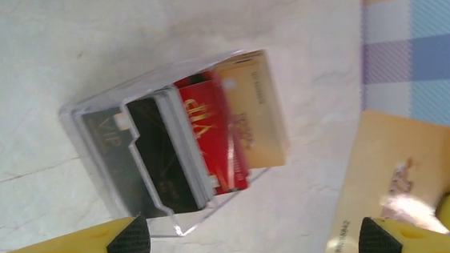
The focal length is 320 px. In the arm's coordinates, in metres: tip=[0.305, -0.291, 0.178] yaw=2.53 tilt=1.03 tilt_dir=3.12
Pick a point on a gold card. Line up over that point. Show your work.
Gold card: at (244, 74)
Going straight down, the gripper lands at: (38, 183)
Gap right in the image ≈ 0.105 m
Gap up in the image ≈ 0.072 m
Image right, in the arm's axes = (cos(yaw), sin(yaw)) = (cos(2.53), sin(2.53)) = (-0.819, 0.574)
Image up, in the arm's axes = (-sin(yaw), cos(yaw)) = (-0.574, -0.819)
Move = gap right × image right + gap up × image up = 0.105 × (-0.819, 0.574) + 0.072 × (-0.574, -0.819) = (-0.127, 0.001) m
New position = tip + move = (0.305, -0.291) + (-0.127, 0.001) = (0.178, -0.290) m
Length of the move = √((-0.127)² + 0.001²) = 0.127 m
Lined up before the move (within 0.02 m)? 0.127 ≥ 0.02, so no
